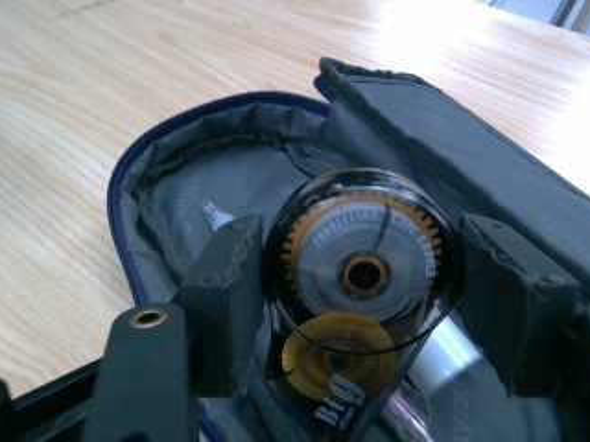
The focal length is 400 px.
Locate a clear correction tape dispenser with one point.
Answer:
(360, 277)

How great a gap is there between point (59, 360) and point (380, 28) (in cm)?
33.5

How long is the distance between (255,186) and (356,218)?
4.99 inches

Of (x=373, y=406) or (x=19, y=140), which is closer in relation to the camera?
(x=373, y=406)

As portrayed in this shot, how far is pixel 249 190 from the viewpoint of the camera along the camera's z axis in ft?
0.677

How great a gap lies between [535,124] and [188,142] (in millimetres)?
227

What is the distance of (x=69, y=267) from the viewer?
0.196m

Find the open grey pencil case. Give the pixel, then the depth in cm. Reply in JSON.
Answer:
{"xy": [509, 197], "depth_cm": 15.3}

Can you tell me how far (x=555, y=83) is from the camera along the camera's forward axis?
0.964 ft

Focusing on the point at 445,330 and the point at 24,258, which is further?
the point at 24,258

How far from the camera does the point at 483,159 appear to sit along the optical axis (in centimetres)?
17.3

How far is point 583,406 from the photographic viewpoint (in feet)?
0.202

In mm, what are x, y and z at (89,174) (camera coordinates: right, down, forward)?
(-115, -27, 235)

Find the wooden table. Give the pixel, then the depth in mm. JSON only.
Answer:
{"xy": [30, 139], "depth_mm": 256}

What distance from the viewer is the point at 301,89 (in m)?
0.287

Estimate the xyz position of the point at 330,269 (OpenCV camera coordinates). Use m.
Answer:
(0.008, 0.011, 0.089)

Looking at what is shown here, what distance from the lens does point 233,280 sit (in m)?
0.075

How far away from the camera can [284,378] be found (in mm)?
94

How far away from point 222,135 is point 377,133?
7.9cm

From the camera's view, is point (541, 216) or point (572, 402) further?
point (541, 216)
